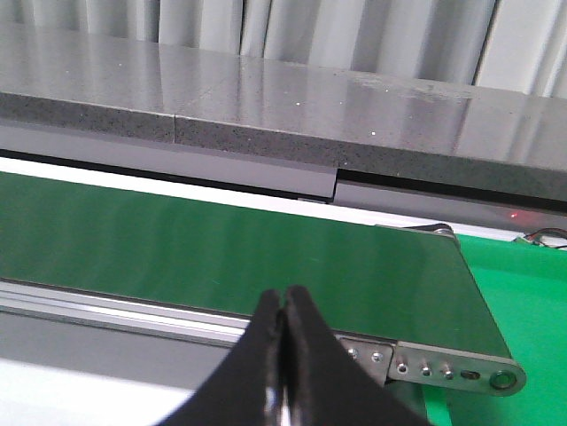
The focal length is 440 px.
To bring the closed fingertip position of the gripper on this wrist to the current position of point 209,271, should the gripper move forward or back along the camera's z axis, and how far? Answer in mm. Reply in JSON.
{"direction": "forward", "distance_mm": 205}

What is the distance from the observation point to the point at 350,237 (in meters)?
0.386

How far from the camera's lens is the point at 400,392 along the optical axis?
29.9cm

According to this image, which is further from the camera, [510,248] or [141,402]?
[510,248]

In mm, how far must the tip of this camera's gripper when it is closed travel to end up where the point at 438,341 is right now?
198

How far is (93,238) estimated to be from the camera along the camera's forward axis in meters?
0.344

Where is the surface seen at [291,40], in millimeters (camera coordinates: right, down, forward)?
(28, -414, 1120)

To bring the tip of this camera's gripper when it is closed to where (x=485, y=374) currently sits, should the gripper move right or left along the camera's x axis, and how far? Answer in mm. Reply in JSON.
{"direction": "right", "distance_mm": 124}

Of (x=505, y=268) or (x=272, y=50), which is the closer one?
(x=505, y=268)

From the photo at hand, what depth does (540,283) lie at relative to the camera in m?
0.479

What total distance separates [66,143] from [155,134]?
13.3 cm

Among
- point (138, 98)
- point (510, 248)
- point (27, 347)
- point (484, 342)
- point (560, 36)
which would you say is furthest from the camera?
point (560, 36)

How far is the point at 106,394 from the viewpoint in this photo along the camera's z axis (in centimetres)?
30.3

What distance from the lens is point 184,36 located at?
114.8 centimetres

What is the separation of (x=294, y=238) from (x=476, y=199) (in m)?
0.335

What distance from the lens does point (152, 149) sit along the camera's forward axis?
603 millimetres

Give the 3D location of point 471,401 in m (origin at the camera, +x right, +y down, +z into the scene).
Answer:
(0.141, 0.147, 0.325)

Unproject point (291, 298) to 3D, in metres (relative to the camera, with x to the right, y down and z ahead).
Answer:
(0.002, 0.023, 0.104)

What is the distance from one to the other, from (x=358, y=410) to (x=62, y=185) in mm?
417

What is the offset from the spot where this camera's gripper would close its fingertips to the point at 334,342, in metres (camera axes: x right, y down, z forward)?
(0.007, -0.005, -0.031)

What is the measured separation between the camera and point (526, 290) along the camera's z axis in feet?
1.526

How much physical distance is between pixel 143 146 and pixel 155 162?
2.7cm

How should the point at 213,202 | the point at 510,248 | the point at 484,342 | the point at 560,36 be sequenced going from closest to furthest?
1. the point at 484,342
2. the point at 213,202
3. the point at 510,248
4. the point at 560,36

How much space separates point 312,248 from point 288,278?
0.048 m

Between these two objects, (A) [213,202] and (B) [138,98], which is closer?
(A) [213,202]

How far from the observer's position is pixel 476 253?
0.489 meters

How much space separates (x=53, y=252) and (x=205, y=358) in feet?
0.454
